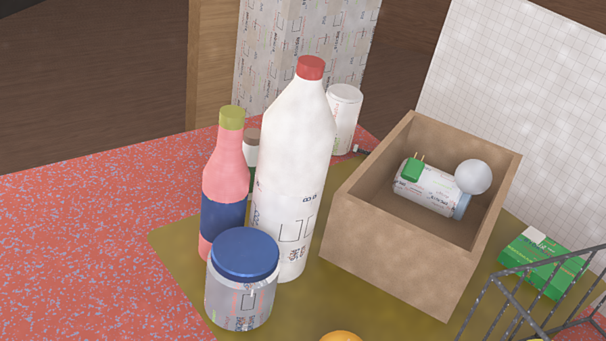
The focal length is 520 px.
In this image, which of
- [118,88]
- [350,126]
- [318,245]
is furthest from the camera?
[118,88]

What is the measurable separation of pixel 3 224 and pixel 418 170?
617mm

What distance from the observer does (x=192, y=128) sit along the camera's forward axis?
2.175 metres

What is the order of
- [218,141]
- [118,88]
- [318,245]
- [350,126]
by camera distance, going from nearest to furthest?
[218,141] < [318,245] < [350,126] < [118,88]

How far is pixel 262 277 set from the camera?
59.5 cm

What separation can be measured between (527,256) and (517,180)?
1.518ft

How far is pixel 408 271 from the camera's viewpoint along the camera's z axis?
69.8 centimetres

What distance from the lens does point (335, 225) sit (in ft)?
2.379

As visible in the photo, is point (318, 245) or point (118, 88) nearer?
point (318, 245)

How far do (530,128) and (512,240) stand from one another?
39.8 cm

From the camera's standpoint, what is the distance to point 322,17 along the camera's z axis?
71.81 inches

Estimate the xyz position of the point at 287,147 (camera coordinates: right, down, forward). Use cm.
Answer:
(-1.7, -2.6, 58.3)

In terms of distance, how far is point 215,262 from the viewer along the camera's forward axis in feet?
1.953

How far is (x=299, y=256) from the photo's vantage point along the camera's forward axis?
700mm

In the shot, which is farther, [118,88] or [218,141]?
[118,88]

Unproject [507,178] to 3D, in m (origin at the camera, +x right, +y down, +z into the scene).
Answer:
(0.310, 0.013, 0.795)

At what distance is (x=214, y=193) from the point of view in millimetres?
650

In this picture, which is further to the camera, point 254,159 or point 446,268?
point 254,159

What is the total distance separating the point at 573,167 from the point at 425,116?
424mm

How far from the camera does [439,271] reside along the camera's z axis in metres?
0.672

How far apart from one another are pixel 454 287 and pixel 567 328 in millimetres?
202

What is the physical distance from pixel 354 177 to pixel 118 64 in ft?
7.644

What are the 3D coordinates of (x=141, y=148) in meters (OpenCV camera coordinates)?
(-0.280, -0.038, 0.907)
